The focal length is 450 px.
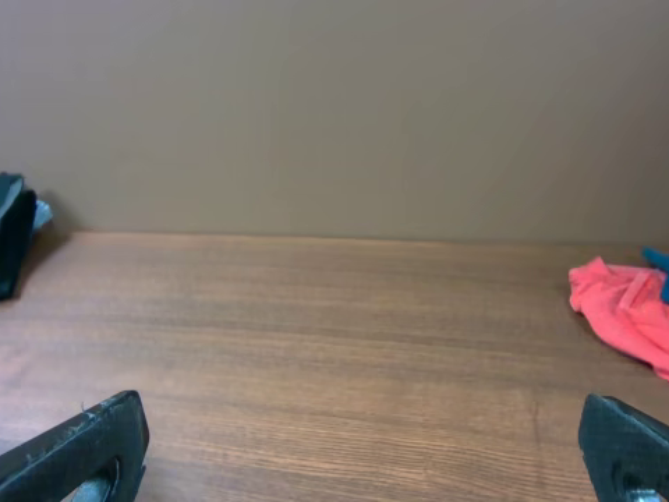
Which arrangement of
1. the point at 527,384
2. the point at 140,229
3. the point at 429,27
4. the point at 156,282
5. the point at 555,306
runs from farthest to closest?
the point at 140,229 > the point at 156,282 > the point at 429,27 > the point at 555,306 > the point at 527,384

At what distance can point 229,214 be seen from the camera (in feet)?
2.218

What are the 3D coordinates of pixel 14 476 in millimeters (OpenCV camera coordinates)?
(-43, 30, 64)

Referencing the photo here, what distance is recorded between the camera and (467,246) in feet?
1.976

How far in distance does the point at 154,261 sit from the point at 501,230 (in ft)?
1.535

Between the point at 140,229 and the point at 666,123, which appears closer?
the point at 666,123

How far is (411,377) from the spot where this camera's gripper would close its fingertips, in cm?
29.9

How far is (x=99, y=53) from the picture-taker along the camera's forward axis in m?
0.600

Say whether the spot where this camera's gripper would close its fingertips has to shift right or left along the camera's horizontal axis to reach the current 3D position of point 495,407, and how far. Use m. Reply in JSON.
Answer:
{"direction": "right", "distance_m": 0.116}

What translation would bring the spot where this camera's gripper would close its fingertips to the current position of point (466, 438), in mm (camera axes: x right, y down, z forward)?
(86, 99, 221)

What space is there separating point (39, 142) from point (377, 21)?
0.517 m

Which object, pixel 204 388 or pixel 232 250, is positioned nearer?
pixel 204 388

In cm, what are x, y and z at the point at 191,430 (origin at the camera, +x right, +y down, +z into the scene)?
(-10.6, 13.4, 34.8)

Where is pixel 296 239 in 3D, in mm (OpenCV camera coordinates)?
(-54, -17, 662)

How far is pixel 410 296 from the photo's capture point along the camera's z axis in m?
0.497

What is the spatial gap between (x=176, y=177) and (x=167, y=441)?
419 millimetres

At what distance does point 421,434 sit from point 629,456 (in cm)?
26.6

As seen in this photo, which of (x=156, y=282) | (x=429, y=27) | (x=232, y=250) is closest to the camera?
(x=429, y=27)

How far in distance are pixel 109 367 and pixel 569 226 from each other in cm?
54.8

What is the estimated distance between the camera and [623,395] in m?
0.336

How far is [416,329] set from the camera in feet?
1.440

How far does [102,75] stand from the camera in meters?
0.615

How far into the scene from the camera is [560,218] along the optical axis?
566 mm

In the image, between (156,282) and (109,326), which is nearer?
(109,326)

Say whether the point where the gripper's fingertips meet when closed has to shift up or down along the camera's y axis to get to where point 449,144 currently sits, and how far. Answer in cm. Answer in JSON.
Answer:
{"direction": "up", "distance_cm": 16.8}

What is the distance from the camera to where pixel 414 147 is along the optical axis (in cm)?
56.6

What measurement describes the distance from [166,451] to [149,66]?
47.3 centimetres
